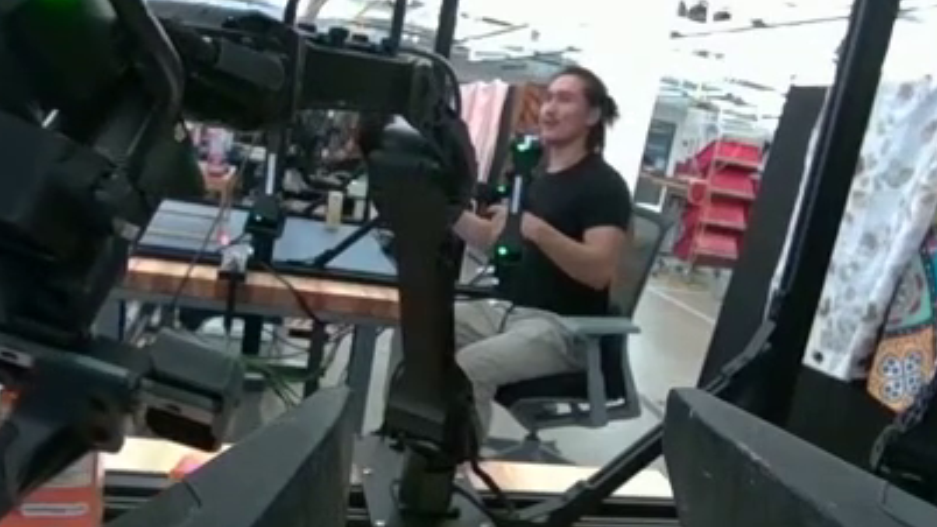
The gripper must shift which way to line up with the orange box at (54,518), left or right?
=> left
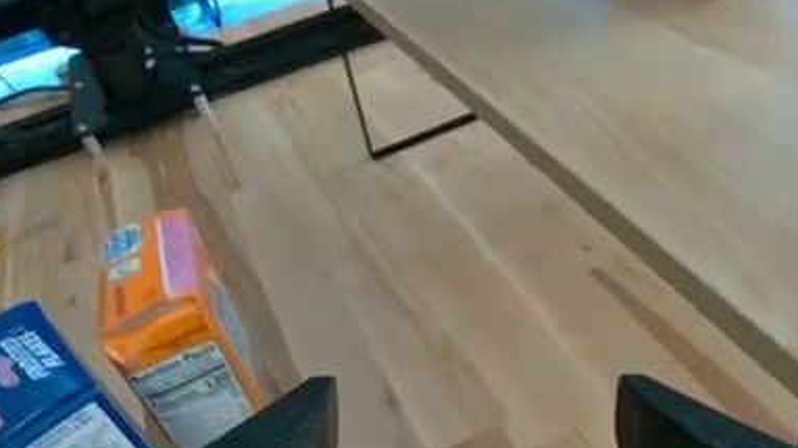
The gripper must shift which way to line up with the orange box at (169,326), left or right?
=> left
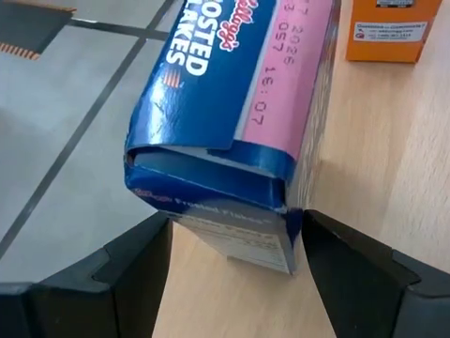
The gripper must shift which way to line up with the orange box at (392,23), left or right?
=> right
